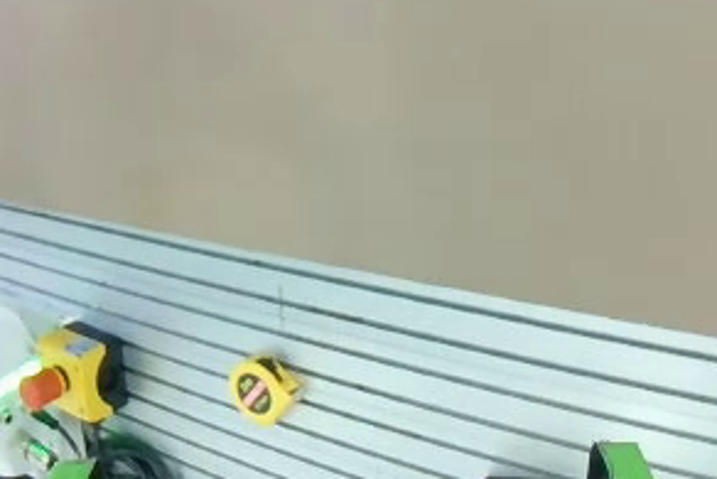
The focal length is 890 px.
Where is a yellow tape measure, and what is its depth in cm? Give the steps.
Position in the image: (266, 389)
Endpoints: (239, 364), (286, 411)
Span in the image = sqrt((286 - 239)^2 + (411 - 364)^2) = 66 px
Real span ≈ 5.8 cm
Depth = focal length * real span / span in the image = 890 * 5.8 / 66 = 78.2 cm
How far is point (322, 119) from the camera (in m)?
0.494
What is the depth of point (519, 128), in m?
0.427
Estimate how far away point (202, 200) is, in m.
0.567
